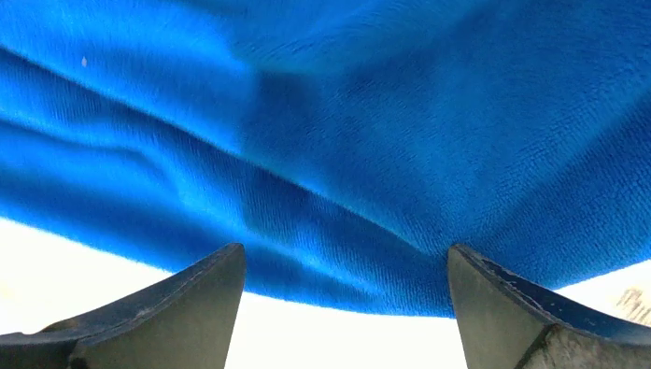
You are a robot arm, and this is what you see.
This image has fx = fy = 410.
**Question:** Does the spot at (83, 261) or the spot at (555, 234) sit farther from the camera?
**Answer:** The spot at (83, 261).

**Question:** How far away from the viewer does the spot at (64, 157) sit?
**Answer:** Around 200 millimetres.

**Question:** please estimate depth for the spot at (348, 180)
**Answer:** Around 145 millimetres.

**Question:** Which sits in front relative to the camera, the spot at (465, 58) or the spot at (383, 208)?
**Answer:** The spot at (465, 58).

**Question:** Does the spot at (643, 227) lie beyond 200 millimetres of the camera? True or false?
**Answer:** False.

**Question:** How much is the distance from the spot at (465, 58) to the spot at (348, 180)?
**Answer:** Around 55 millimetres.

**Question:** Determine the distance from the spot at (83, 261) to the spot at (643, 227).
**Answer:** Around 265 millimetres.

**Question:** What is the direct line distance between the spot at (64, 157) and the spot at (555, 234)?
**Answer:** Around 214 millimetres.

